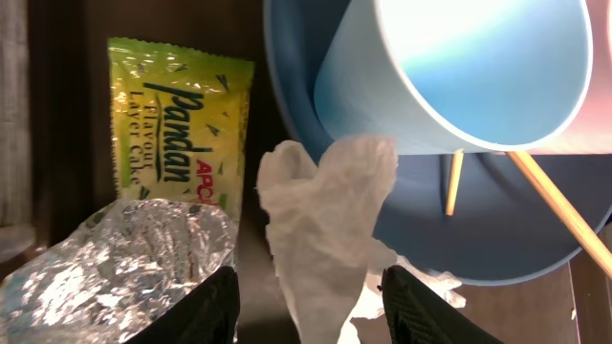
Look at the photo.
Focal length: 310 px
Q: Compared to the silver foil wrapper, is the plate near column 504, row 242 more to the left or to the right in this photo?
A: Right
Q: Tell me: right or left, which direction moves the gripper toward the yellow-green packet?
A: Left
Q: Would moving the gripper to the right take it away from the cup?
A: No
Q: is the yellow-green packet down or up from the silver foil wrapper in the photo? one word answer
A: Up
